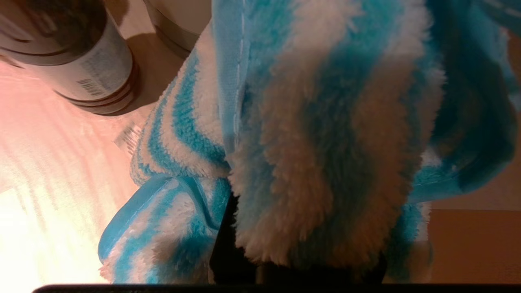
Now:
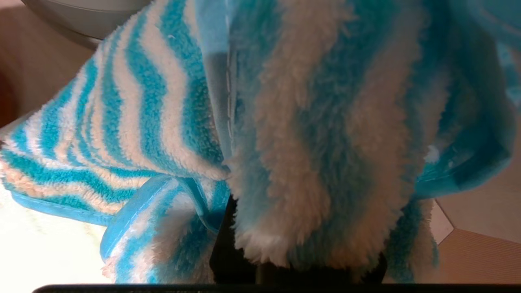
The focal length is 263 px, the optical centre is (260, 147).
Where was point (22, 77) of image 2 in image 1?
[142, 73]
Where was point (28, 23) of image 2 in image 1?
[151, 42]
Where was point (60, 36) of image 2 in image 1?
[168, 52]
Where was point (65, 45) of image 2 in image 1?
[170, 57]
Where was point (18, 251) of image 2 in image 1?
[123, 180]
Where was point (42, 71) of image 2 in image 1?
[154, 71]
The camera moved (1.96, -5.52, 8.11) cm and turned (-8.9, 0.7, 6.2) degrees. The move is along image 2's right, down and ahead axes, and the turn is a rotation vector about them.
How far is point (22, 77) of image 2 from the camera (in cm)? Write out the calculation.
Match in image 1: (142, 73)
Lens distortion: small
Without the rotation = (142, 73) rotated by (8.9, -0.7, -6.2) degrees = (121, 41)
Shift in x = 121 - 22 = 99 px
Pixels from centre = 121 - 260 = -139 px
Depth = (focal length · move right - pixels from centre · move ahead) / shift = (263 · 1.96 - (-139) · 8.11) / 99 = (515.48 - (-1127.29)) / 99 = 1642.77 / 99 = 16.6 cm
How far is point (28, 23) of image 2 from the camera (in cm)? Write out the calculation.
Match in image 1: (151, 42)
Lens distortion: small
Without the rotation = (151, 42) rotated by (8.9, -0.7, -6.2) degrees = (125, 4)
Shift in x = 125 - 28 = 97 px
Pixels from centre = 125 - 260 = -135 px
Depth = (focal length · move right - pixels from centre · move ahead) / shift = (263 · 1.96 - (-135) · 8.11) / 97 = (515.48 - (-1094.85)) / 97 = 1610.33 / 97 = 16.6 cm
